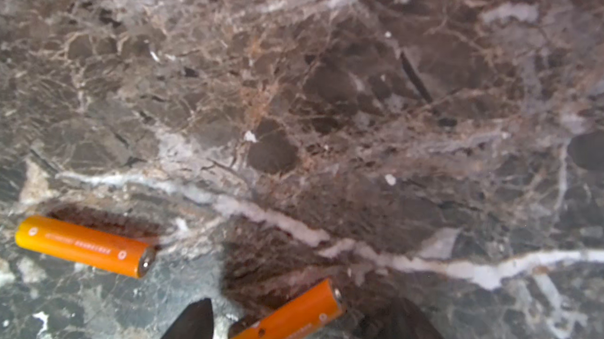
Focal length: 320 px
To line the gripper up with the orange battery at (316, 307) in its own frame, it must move 0.2 centimeters up.
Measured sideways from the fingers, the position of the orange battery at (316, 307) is 0.6 centimeters to the right.
